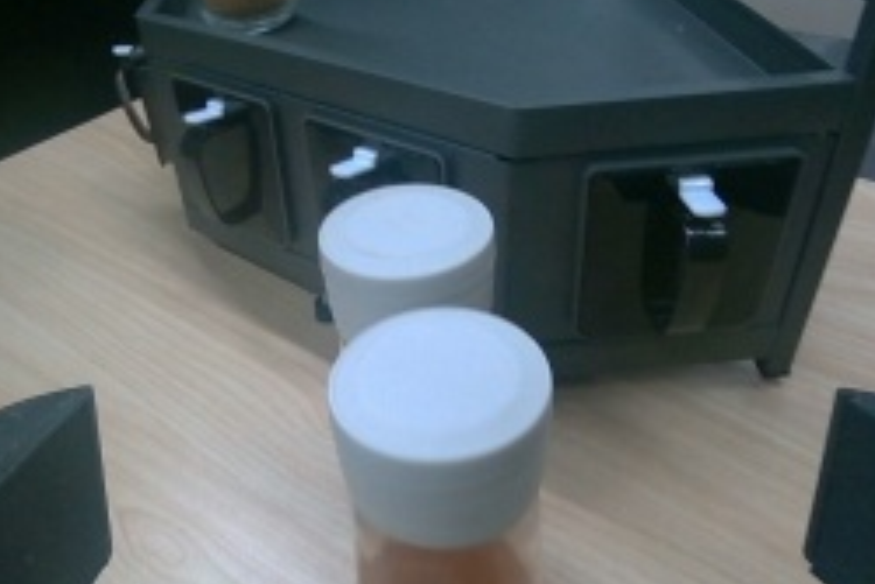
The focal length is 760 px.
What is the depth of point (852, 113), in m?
0.305
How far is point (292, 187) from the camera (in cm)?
43.1
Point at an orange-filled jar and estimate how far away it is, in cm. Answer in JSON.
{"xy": [442, 512], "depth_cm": 20.4}
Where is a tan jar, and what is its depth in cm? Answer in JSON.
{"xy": [407, 257], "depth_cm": 25.8}
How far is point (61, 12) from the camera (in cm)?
95.4
